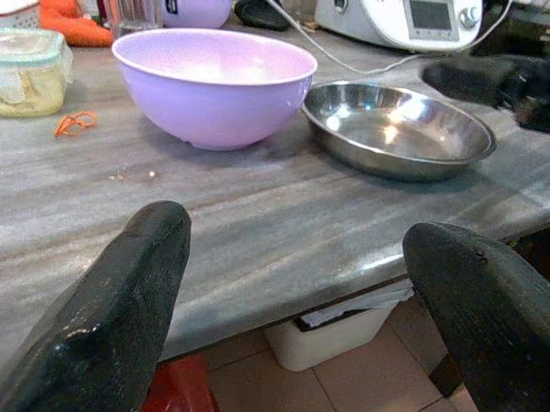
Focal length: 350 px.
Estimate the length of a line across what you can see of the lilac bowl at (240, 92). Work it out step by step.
Physical span ≈ 12.1 cm
Endpoints: (124, 77), (303, 101)
Span in the image = √((303 - 124)² + (101 - 77)²) = 181 px
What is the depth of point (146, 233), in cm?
7.8
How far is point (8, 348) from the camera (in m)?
0.133
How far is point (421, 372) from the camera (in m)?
0.898
